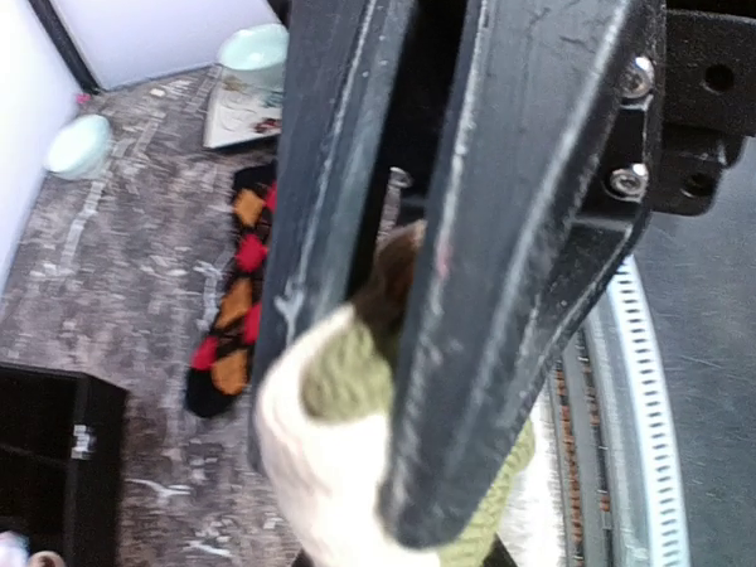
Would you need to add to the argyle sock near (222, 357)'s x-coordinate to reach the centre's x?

Yes

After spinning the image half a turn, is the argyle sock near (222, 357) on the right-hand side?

Yes

